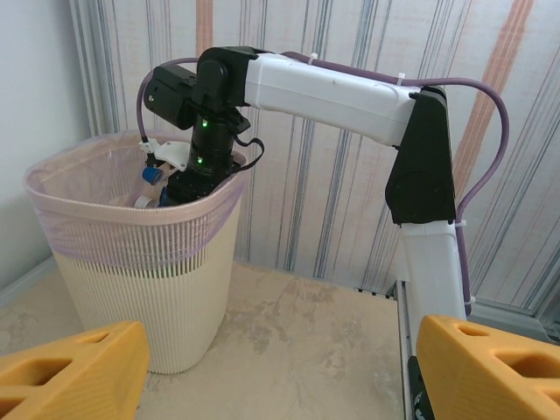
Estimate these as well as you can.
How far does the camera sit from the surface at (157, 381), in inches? Estimated at 20.2 in.
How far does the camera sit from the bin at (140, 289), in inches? Estimated at 16.7 in.
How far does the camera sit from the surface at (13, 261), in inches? Estimated at 28.2 in.
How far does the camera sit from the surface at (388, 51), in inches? Estimated at 23.2 in.
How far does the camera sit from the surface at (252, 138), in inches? Estimated at 28.4 in.
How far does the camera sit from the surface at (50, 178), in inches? Estimated at 17.9 in.
